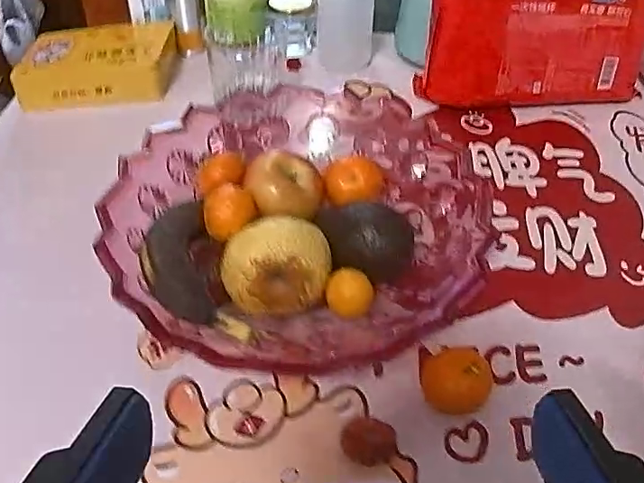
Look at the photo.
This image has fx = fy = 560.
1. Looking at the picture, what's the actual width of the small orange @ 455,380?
~1.8 in
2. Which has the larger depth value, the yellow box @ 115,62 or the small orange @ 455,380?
the yellow box
